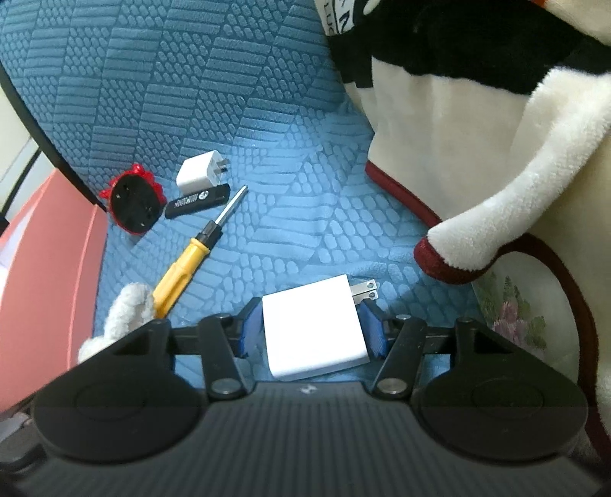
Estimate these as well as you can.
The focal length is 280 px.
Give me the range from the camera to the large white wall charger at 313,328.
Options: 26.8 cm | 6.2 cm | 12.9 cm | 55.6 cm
12.9 cm

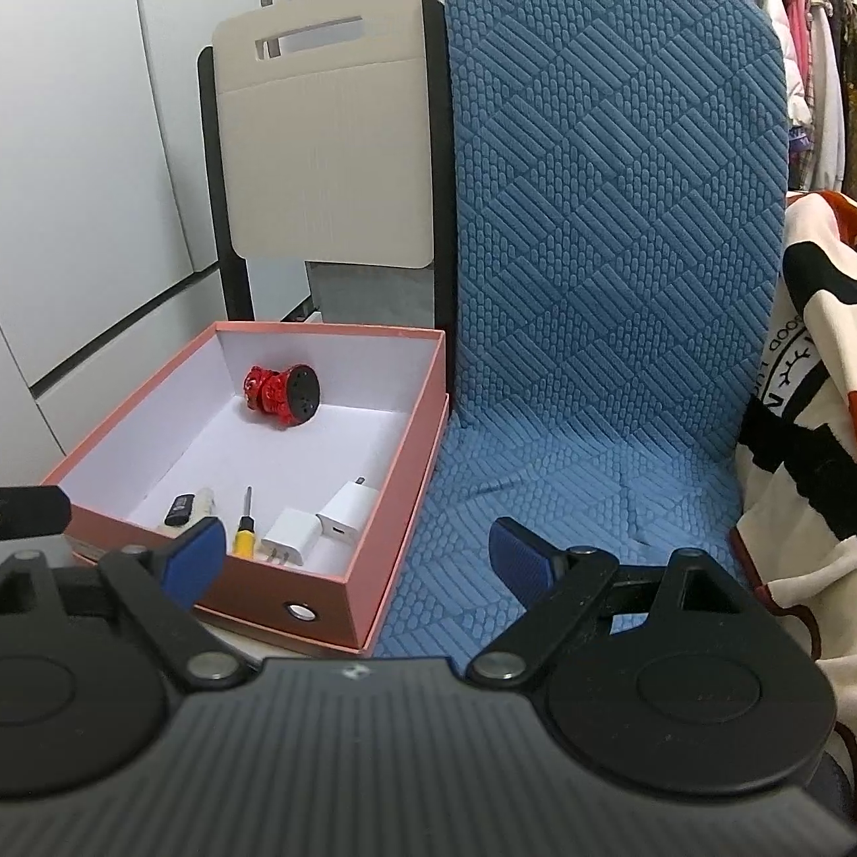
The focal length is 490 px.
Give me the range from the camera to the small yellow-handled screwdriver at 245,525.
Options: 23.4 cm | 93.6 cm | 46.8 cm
46.8 cm

